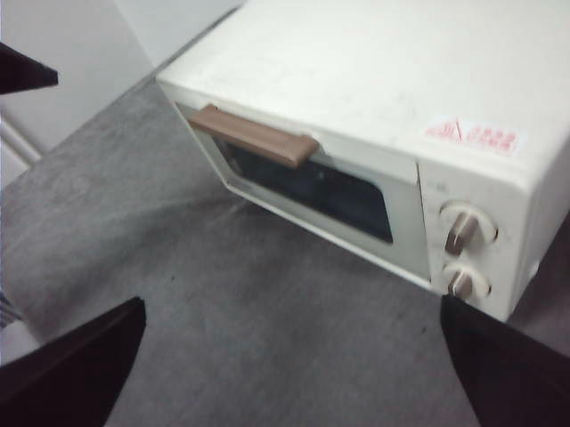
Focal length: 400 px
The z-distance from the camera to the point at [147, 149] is 703 millimeters.
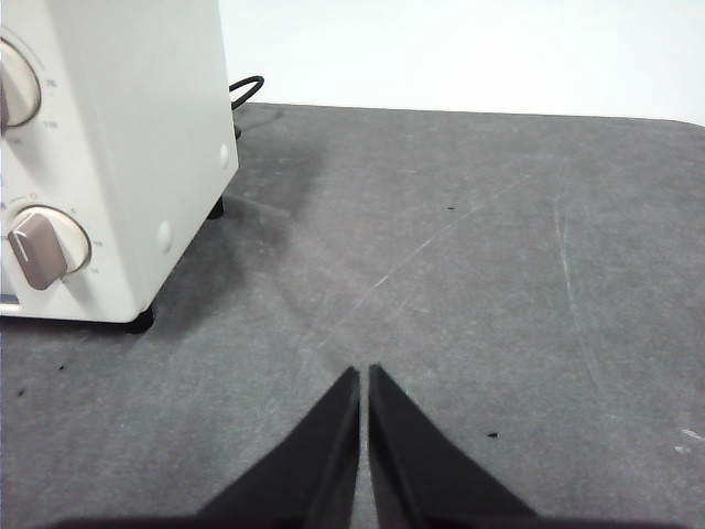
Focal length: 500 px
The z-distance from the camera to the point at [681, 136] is 624 millimeters.
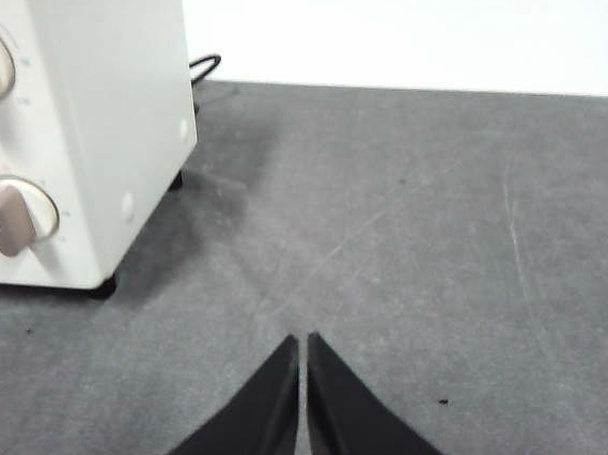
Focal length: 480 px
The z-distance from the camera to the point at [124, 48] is 270 millimeters.
